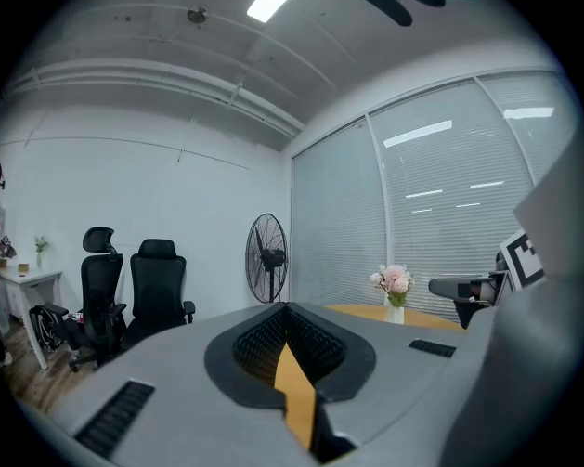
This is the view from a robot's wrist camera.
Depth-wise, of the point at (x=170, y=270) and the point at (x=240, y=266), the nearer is the point at (x=170, y=270).
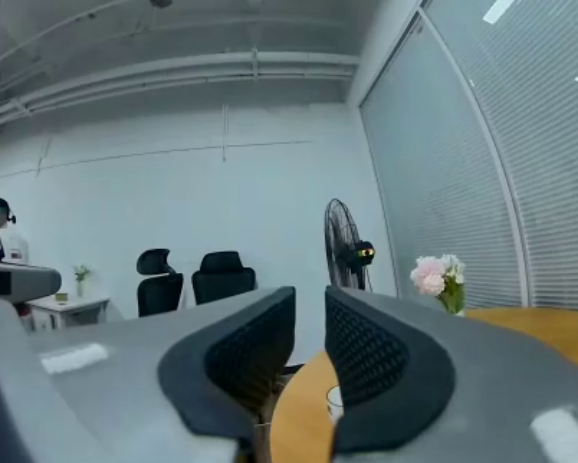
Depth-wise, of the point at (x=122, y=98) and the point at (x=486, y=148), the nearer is the point at (x=486, y=148).
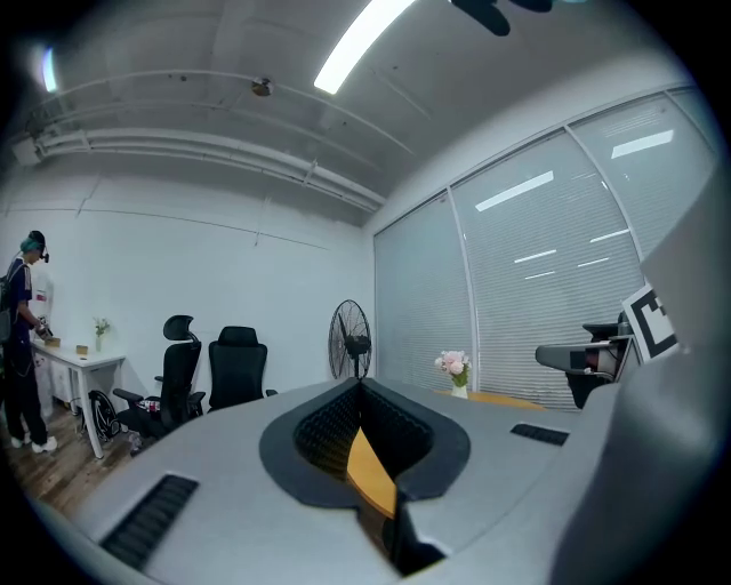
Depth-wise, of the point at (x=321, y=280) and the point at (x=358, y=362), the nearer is the point at (x=358, y=362).
